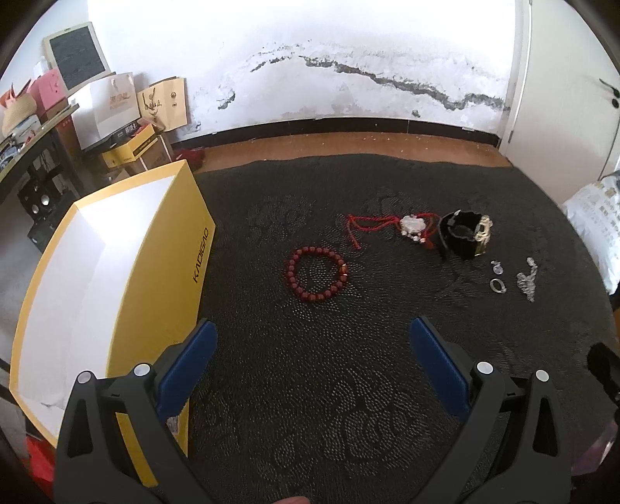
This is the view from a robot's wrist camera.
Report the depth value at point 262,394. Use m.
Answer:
0.18
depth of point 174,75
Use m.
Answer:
1.01
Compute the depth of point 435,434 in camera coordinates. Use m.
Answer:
0.14
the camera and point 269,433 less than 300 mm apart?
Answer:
Yes.
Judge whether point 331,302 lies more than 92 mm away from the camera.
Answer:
Yes.
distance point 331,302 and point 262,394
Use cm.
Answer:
11
